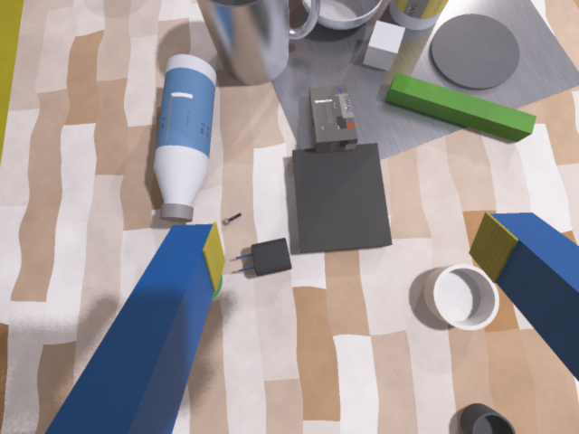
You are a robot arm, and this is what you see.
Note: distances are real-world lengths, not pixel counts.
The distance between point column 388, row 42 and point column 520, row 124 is 16 centimetres.
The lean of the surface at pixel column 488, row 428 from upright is 90 deg.
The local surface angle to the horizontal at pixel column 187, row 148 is 32 deg.
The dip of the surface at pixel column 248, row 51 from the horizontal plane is 88 deg.
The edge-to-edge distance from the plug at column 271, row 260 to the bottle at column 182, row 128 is 6 centimetres.
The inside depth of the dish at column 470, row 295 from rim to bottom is 2 centimetres.
